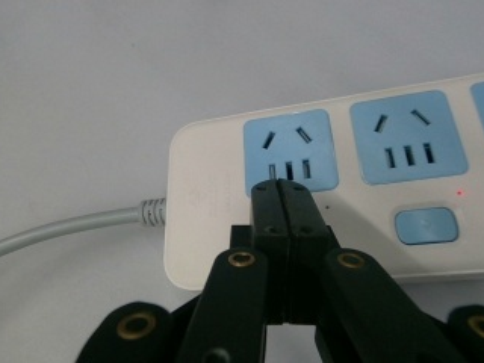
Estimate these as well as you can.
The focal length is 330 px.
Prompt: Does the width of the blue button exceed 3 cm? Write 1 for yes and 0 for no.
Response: 0

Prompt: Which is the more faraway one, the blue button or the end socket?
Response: The end socket

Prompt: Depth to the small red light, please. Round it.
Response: Around 10 cm

